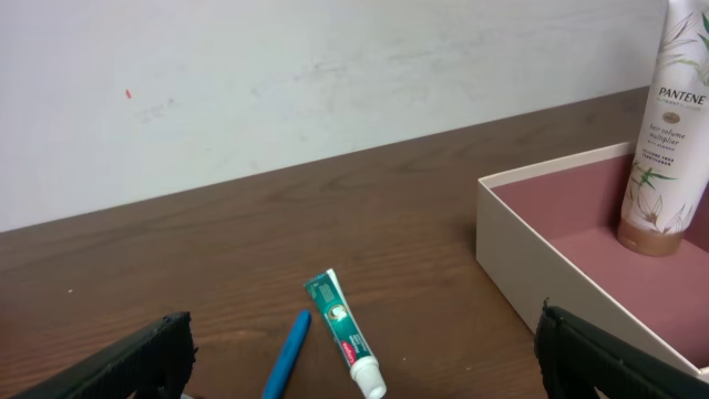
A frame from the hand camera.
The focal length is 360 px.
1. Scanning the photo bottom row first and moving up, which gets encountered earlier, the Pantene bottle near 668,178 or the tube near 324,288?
the tube
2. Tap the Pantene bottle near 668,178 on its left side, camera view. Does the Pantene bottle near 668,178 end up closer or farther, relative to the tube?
farther
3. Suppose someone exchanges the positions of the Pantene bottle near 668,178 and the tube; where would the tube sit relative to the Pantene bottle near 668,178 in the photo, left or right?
right
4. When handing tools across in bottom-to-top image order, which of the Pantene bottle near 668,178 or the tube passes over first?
the tube
